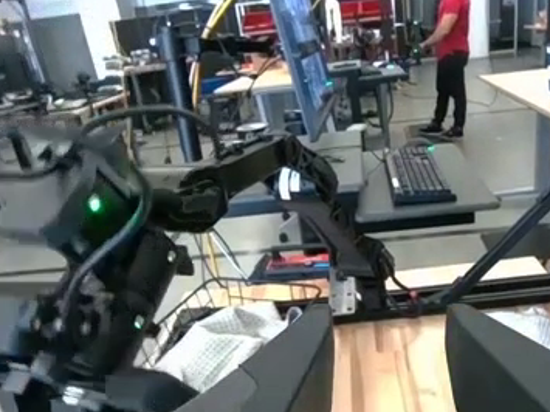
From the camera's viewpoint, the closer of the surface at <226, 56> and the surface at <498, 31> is the surface at <226, 56>.
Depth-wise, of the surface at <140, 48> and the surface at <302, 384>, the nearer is the surface at <302, 384>.
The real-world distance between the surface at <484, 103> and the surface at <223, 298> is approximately 5.0 m.
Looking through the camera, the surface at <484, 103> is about 5.3 m away.
